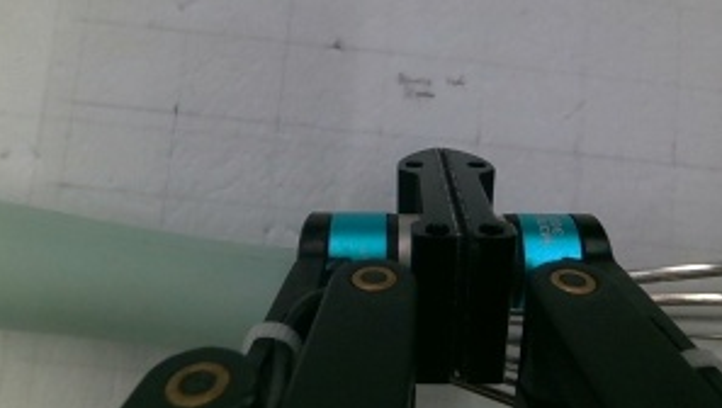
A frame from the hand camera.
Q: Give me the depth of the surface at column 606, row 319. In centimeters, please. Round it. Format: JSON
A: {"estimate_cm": 6}
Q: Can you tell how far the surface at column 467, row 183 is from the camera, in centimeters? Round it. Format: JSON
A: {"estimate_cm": 9}
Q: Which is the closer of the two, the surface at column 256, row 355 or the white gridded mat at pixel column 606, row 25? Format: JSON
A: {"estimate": "surface at column 256, row 355"}
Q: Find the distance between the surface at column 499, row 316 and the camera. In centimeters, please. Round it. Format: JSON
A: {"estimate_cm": 8}
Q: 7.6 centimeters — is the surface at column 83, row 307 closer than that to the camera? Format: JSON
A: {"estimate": false}
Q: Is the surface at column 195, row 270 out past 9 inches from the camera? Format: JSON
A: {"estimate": false}
